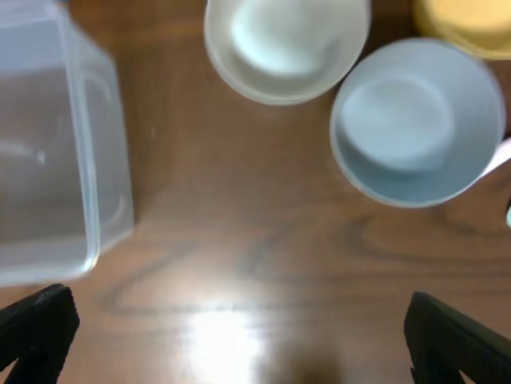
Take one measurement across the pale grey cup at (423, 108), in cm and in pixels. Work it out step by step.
Real span: about 12.2 cm
Edges: (376, 200), (455, 48)
Apparent span = sqrt((455 - 376)^2 + (200 - 48)^2) = 171 px
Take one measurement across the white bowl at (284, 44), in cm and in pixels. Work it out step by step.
Real span: about 11.4 cm
Edges: (208, 52), (360, 52)
Apparent span = 360 - 208 = 152 px
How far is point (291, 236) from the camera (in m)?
0.310
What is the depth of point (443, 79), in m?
0.272
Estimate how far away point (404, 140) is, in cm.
29.3
